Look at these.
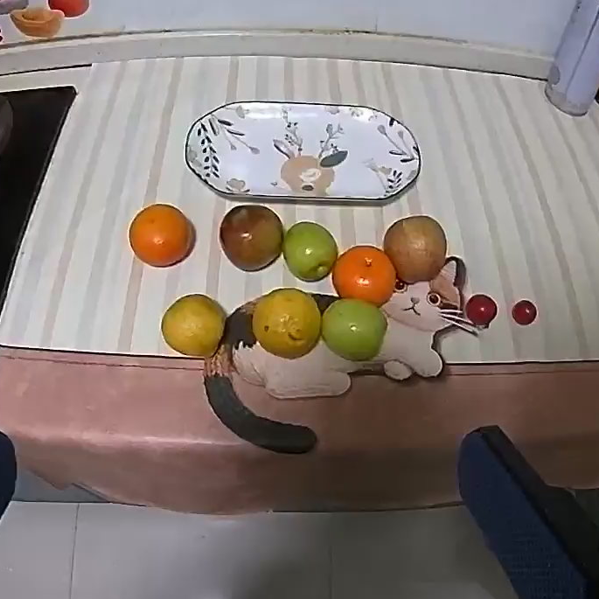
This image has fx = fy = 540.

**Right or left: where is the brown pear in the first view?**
right

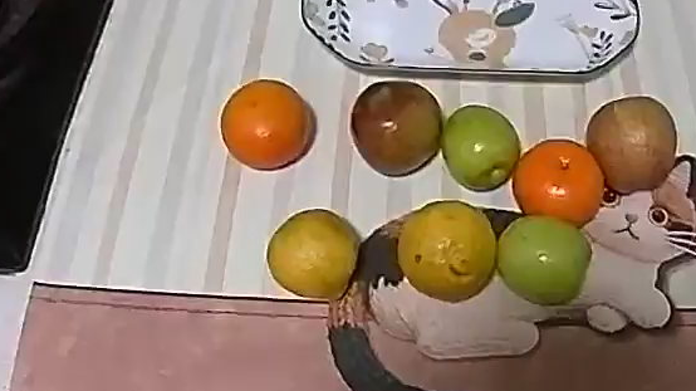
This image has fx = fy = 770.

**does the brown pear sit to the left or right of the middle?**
right

